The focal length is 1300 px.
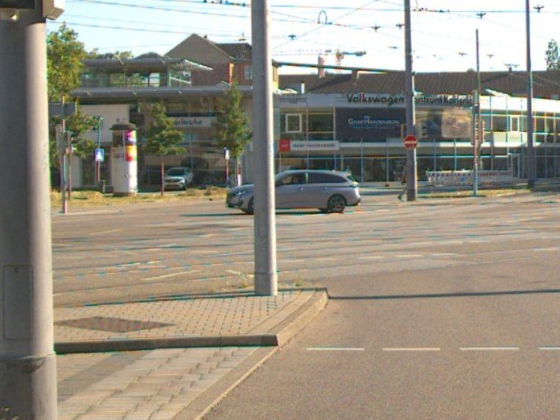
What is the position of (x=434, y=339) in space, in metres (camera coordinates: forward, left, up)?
(12.06, -1.43, -1.15)

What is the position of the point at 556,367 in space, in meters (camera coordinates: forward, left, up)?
(10.25, -2.20, -1.20)

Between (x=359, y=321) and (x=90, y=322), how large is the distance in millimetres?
2686

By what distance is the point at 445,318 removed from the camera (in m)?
13.8

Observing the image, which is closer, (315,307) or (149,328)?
(149,328)

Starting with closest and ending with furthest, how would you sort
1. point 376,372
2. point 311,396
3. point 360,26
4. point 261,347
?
point 311,396, point 376,372, point 261,347, point 360,26

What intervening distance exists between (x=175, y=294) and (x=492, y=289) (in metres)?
4.03

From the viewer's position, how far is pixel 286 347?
1156 cm

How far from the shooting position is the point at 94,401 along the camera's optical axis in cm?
905

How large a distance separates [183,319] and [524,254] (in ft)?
34.6

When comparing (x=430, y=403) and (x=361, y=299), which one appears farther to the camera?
(x=361, y=299)

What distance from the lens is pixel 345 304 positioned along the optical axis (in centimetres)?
1509

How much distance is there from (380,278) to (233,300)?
167 inches

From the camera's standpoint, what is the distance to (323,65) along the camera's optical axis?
189 ft

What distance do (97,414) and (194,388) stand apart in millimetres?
1147

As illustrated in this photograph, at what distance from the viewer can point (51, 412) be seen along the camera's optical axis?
25.2 ft

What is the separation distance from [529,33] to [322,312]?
6475 centimetres

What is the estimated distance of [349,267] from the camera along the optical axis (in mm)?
20130

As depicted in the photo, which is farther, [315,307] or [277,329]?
[315,307]

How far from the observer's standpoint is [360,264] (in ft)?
69.3

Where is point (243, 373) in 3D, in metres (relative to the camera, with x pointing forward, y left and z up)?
(9.97, 0.27, -1.17)

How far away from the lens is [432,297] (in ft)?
52.2

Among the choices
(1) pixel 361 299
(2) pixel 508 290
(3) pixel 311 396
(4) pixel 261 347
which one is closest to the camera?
(3) pixel 311 396
